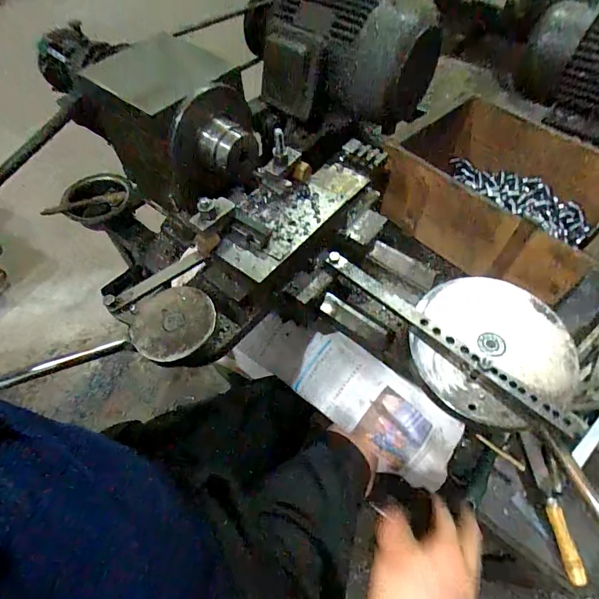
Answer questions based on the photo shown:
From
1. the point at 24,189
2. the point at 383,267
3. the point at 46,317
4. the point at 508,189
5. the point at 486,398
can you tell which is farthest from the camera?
the point at 46,317

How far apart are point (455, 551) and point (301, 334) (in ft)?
1.145

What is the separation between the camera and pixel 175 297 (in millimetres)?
485

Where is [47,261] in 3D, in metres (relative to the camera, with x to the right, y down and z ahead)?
(-1.034, -0.155, 1.594)

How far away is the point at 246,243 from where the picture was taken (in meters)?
0.483

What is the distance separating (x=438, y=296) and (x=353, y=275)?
0.368 feet

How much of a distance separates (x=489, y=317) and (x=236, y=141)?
1.317 ft

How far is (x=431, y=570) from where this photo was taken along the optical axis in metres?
0.327

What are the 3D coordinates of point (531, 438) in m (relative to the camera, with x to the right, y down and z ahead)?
(0.304, 0.182, 0.509)

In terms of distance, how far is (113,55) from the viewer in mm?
608

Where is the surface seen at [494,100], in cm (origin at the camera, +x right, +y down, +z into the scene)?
(33.9, -34.7, 67.4)

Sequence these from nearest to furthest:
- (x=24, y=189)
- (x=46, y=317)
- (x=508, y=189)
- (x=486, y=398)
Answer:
(x=486, y=398) → (x=508, y=189) → (x=24, y=189) → (x=46, y=317)

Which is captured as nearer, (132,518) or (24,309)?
(132,518)

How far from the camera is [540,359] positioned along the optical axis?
1.478 feet

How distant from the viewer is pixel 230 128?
0.529 m

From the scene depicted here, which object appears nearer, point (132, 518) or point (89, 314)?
point (132, 518)

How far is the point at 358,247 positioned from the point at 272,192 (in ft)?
0.484

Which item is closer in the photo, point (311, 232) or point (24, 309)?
point (311, 232)

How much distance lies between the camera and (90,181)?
79.8 centimetres

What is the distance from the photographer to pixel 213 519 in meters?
0.503

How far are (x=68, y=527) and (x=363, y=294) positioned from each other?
17.04 inches

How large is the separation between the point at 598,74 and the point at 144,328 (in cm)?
83.5

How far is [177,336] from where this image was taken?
453mm
